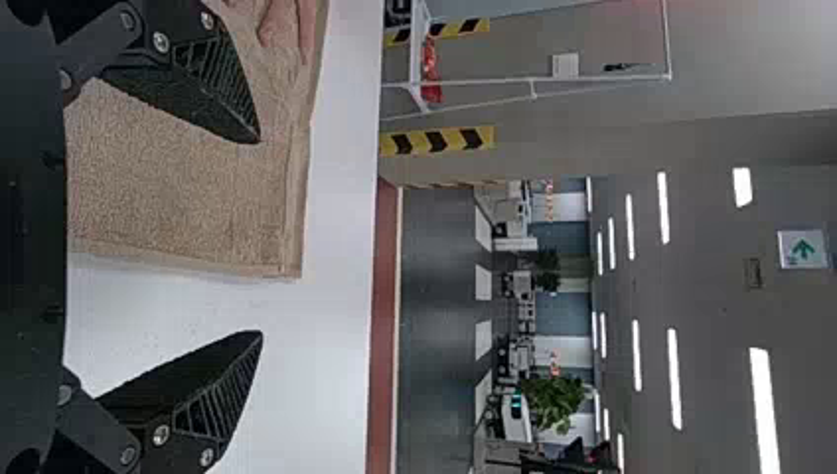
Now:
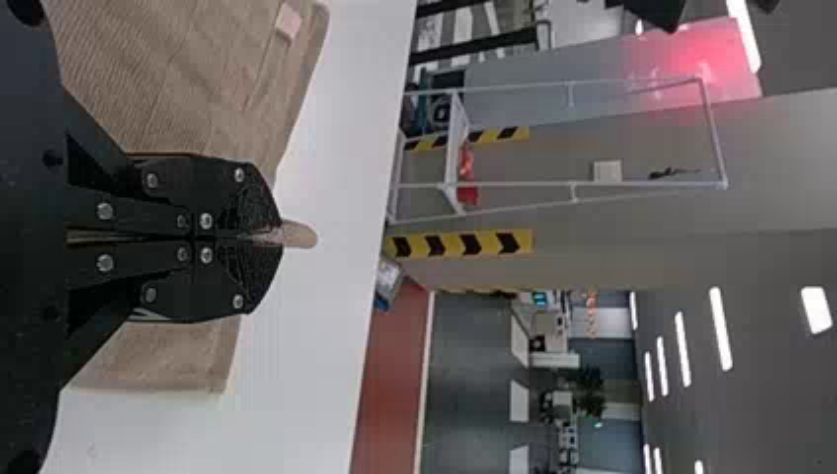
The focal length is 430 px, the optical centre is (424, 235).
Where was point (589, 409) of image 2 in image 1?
[545, 285]
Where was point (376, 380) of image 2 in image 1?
hidden
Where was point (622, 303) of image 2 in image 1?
[579, 188]
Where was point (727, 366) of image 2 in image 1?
[666, 240]
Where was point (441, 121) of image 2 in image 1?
[401, 12]
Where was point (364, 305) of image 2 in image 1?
[369, 213]
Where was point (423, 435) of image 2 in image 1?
[400, 315]
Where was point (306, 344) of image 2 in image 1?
[339, 240]
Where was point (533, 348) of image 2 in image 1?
[496, 234]
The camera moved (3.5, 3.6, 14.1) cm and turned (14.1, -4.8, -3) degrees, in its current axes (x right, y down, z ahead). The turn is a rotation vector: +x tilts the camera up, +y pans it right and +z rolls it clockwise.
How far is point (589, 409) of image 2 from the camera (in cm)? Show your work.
Same point in image 1: (545, 285)
Lens distortion: small
With the camera's turn undone = (545, 285) rotated by (-14.1, 4.8, 3) degrees = (588, 409)
Disparity in x = 588 - 589 = -1 px, too small to triangulate
Estimated depth ≈ 1268.7 cm
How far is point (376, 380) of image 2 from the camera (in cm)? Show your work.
Same point in image 1: hidden, so can't triangulate
Estimated depth ≈ 231.1 cm
